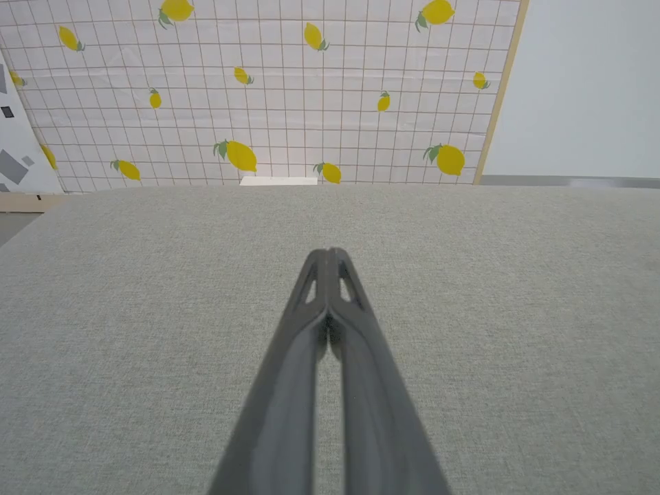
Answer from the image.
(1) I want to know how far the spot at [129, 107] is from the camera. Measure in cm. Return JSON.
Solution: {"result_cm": 85.0}
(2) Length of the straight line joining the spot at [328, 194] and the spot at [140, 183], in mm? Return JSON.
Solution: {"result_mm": 813}
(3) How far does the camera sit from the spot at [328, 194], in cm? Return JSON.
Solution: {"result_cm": 43.6}
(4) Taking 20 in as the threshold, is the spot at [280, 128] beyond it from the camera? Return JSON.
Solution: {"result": true}
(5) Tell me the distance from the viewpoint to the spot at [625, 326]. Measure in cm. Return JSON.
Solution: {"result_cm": 25.7}
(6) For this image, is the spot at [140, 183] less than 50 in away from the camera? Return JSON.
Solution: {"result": true}
